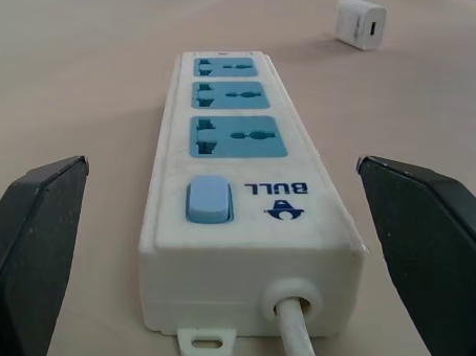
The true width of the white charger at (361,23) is 0.04 metres.
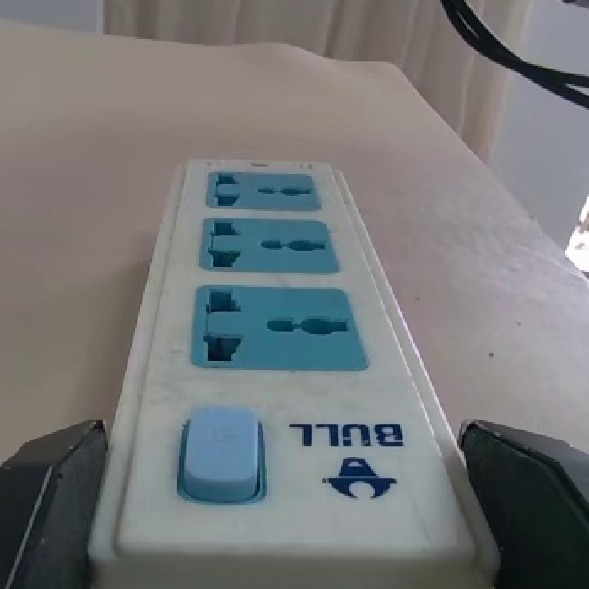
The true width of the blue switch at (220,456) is 0.01 metres.
